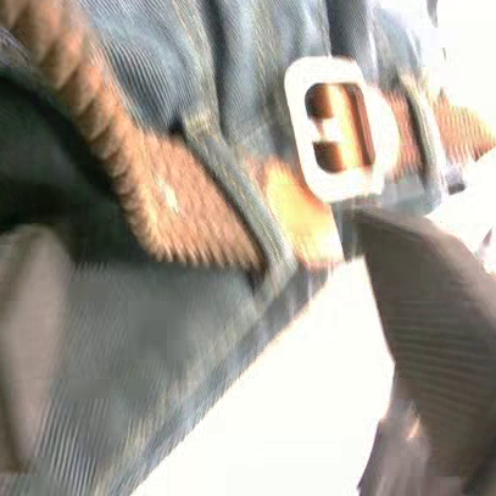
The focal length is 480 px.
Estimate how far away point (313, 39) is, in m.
0.171
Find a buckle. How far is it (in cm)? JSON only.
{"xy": [347, 139], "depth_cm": 16.1}
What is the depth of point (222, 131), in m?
0.136
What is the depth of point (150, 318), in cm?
11.8
